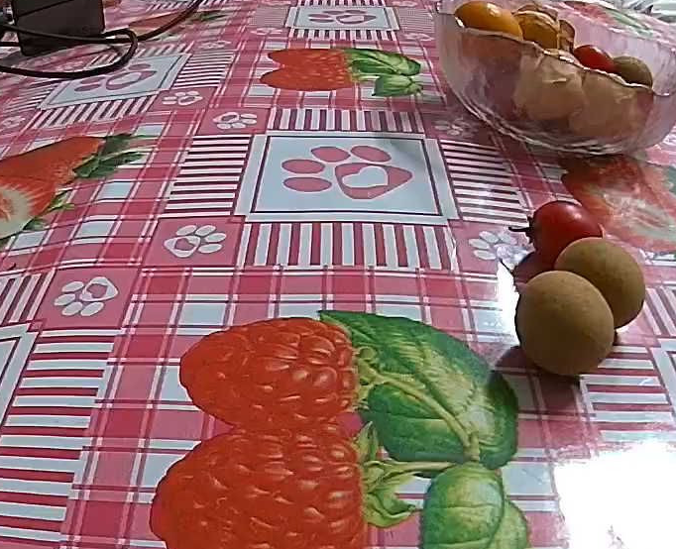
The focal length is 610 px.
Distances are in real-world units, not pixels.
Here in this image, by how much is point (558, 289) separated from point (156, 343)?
10.3 cm

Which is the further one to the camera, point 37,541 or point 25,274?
point 25,274

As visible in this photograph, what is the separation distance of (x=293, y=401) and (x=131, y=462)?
1.60 inches

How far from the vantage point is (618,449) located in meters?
0.13

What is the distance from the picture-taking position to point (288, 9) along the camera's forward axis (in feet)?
1.43

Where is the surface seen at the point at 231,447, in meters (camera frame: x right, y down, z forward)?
(-0.024, 0.038, 0.130)

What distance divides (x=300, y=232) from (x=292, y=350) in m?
0.05

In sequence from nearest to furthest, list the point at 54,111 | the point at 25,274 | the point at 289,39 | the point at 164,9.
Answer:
1. the point at 25,274
2. the point at 54,111
3. the point at 289,39
4. the point at 164,9

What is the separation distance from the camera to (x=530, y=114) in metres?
0.24

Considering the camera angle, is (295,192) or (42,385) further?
(295,192)

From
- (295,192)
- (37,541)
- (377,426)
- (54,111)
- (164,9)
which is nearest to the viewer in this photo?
(37,541)

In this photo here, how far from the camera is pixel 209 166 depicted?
9.11 inches

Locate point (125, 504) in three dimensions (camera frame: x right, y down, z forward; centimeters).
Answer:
(-4.6, 4.8, 11.8)

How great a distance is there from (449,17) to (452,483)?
201 mm

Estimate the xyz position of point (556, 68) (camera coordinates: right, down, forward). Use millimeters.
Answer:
(84, -86, 222)

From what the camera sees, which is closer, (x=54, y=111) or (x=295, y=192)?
(x=295, y=192)

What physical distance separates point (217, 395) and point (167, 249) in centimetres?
6.5

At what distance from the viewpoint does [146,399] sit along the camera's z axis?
0.461ft

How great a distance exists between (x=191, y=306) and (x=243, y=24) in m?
0.30

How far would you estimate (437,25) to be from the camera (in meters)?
0.26

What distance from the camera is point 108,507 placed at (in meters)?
0.12

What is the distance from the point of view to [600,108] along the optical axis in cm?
22.9

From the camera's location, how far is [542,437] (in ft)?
0.44
